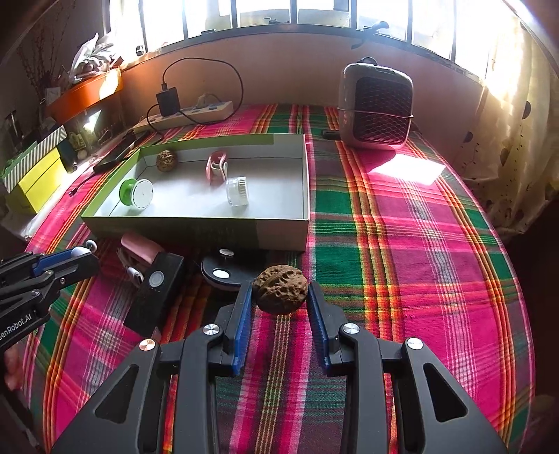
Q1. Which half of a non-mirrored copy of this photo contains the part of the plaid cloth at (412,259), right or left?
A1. right

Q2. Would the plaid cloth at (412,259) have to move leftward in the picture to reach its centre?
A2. yes

